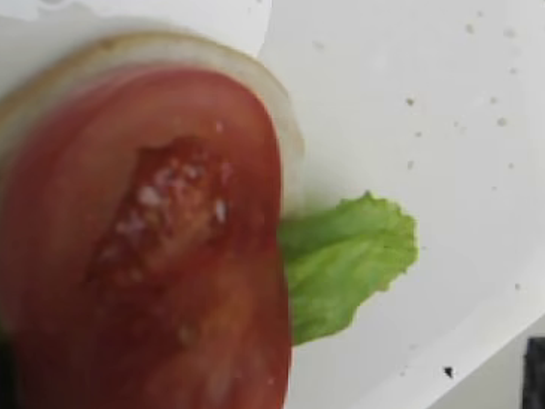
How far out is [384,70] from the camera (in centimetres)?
18.1

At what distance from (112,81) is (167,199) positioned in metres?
0.03

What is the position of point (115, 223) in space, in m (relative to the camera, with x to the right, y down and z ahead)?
(-0.024, 0.003, 0.112)

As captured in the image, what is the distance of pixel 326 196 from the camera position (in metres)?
0.19

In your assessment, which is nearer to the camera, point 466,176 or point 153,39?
point 153,39

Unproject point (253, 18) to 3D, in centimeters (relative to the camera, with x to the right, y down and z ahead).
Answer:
(-0.4, -4.0, 15.8)

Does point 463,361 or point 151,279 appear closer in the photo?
point 151,279

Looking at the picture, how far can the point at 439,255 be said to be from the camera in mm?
216

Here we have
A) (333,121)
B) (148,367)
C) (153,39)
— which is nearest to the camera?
(148,367)

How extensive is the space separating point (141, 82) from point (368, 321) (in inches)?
4.50

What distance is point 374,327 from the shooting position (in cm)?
21.4

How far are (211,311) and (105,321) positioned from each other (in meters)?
0.02

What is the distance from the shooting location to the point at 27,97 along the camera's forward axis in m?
0.13

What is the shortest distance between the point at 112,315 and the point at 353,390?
126 millimetres

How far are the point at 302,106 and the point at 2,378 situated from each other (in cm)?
9.7

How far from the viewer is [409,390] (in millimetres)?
233

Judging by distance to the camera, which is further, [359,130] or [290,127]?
[359,130]

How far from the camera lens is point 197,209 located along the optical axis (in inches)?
4.69

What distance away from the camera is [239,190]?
129 millimetres

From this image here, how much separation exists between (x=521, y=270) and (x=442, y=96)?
3.02 inches

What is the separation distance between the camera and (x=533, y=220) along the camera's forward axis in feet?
0.76

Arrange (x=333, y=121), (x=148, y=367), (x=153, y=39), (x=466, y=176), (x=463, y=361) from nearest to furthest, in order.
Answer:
(x=148, y=367) < (x=153, y=39) < (x=333, y=121) < (x=466, y=176) < (x=463, y=361)

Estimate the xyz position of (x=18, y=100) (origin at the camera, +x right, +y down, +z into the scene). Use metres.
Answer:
(-0.046, -0.019, 0.133)
